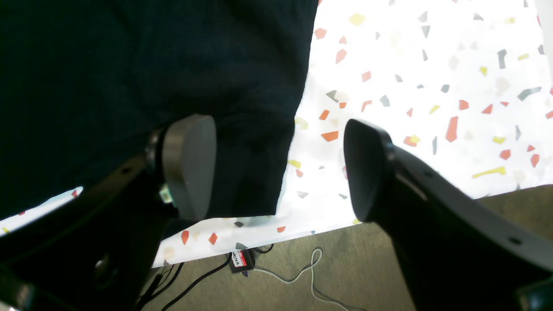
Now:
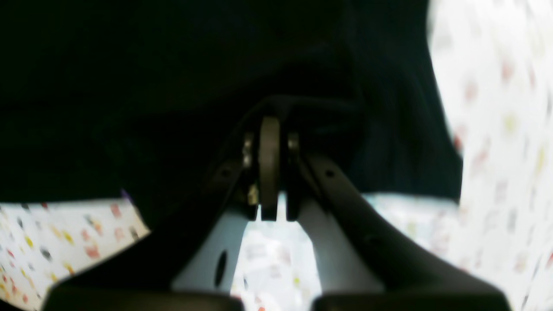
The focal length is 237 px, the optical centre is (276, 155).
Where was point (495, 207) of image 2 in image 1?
[367, 88]
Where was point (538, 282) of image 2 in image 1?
[427, 156]
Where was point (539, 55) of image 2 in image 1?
out of view
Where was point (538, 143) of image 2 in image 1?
[384, 22]
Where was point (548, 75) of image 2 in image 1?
out of view
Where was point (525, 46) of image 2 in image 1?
out of view
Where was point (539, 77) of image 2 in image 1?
out of view
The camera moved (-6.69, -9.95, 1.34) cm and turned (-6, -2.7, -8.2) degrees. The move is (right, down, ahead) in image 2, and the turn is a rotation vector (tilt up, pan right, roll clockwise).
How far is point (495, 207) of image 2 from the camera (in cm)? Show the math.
Match in image 1: (367, 88)
Lens distortion: small
Corrected for the turn = (367, 88) rotated by (6, 2.7, 8.2) degrees = (394, 74)
Shift in y = 74 - 207 = -133 px
Pixels from centre = 74 - 155 = -81 px
Depth = (focal length * move down - pixels from centre * move ahead) / shift = (237 * (-9.95) - (-81) * 1.34) / (-133) = (-2358.15 - (-108.54)) / (-133) = -2249.61 / (-133) = 16.9 cm
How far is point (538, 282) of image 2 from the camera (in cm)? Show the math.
Match in image 1: (427, 156)
Lens distortion: too large to triangulate
Depth ~ 17.9 cm
